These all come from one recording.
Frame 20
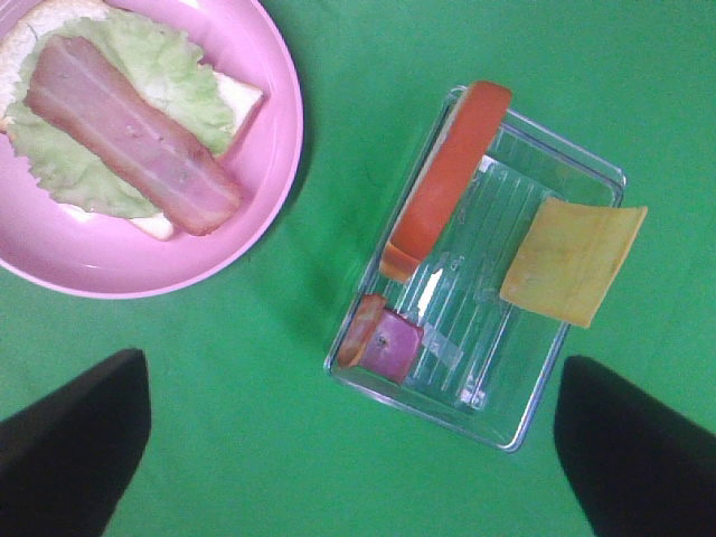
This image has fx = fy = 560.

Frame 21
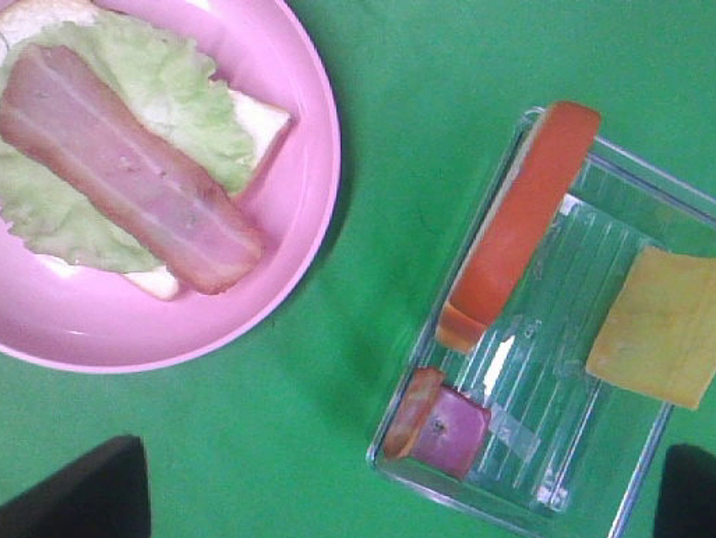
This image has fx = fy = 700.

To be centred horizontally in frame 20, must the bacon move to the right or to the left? right
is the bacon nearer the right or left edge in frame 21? left
